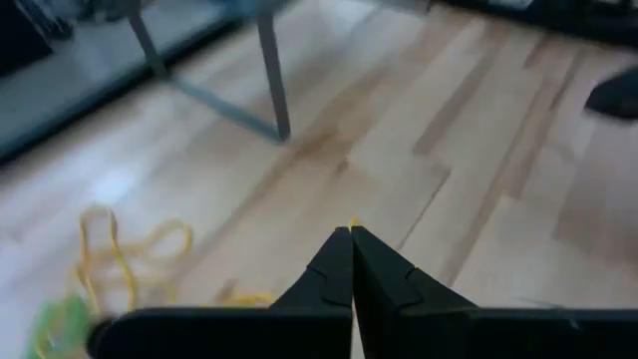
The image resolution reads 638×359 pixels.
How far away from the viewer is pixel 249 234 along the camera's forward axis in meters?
0.26

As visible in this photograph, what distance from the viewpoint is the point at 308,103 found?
35.5 cm

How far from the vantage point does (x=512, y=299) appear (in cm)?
21.7

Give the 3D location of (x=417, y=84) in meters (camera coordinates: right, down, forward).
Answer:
(0.107, -0.111, 0.363)

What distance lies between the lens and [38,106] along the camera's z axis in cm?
36.5

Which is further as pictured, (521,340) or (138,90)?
(138,90)

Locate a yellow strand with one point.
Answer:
(241,298)

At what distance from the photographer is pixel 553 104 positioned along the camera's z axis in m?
0.33

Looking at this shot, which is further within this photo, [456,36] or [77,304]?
[456,36]

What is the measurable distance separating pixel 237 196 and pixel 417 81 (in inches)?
9.31

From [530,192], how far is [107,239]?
1.163 feet

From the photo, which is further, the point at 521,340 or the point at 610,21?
the point at 610,21

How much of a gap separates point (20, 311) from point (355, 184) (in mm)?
271

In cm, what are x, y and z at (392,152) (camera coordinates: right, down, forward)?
(6.6, -2.9, 30.4)

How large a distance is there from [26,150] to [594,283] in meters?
0.52

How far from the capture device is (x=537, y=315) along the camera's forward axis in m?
0.04

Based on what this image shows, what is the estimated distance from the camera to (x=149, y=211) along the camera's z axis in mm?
280

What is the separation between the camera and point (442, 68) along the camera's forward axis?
1.238 ft
